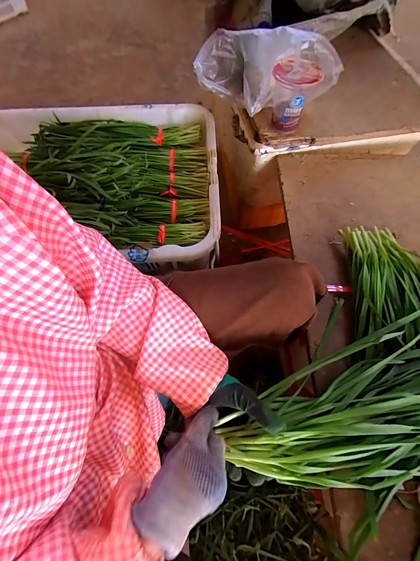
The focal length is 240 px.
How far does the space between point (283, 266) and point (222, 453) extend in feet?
0.839

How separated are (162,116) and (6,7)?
5.781ft

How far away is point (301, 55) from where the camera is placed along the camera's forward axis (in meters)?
0.451

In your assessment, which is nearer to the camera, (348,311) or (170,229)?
(348,311)

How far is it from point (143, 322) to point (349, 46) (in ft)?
2.964

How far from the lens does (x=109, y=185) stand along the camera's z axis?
1.642 ft

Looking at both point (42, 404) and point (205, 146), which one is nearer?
point (42, 404)

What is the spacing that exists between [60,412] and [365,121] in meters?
0.792

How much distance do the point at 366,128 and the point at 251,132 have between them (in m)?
0.280

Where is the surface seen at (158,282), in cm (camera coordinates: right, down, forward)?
(-7.6, 0.3, 35.0)

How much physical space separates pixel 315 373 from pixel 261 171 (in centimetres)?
48.6

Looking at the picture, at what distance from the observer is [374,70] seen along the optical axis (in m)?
0.612

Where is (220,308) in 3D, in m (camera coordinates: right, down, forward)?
(0.016, 0.040, 0.345)

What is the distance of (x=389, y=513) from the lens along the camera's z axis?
0.318 meters

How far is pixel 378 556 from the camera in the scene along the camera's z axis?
11.78 inches

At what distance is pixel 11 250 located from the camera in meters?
0.162

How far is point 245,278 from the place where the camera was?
352 millimetres

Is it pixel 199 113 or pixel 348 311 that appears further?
pixel 199 113

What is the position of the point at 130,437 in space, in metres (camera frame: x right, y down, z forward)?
(-0.121, 0.238, 0.365)

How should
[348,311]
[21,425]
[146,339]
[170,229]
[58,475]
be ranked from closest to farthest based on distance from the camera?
[21,425] → [58,475] → [146,339] → [348,311] → [170,229]

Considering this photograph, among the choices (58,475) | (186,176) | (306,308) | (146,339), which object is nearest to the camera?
(58,475)

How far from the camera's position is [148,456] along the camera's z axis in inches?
13.56

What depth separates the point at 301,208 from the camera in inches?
20.12
